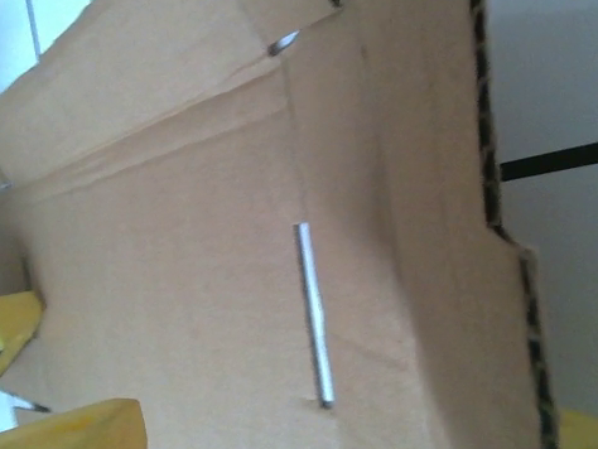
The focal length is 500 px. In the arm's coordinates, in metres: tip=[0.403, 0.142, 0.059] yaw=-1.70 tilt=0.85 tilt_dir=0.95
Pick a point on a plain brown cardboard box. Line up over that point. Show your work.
Plain brown cardboard box: at (164, 150)
Going straight down, the gripper lands at: (432, 361)
Error right in the picture ~ -0.120 m
Error up in the picture ~ 0.061 m
Picture right, in the arm's axes = (cos(yaw), sin(yaw)) = (cos(-1.70), sin(-1.70)) = (-0.129, -0.992)
Picture up, in the arm's axes = (-sin(yaw), cos(yaw)) = (0.992, -0.129)
Move = error right * picture right + error up * picture up = -0.120 * (-0.129, -0.992) + 0.061 * (0.992, -0.129) = (0.076, 0.111) m
Goal = tip + move = (0.403, 0.142) + (0.076, 0.111) = (0.479, 0.253) m
Length of the move = sqrt(0.076**2 + 0.111**2) = 0.135 m
Lined up before the move (within 0.02 m)? 0.135 >= 0.02, so no
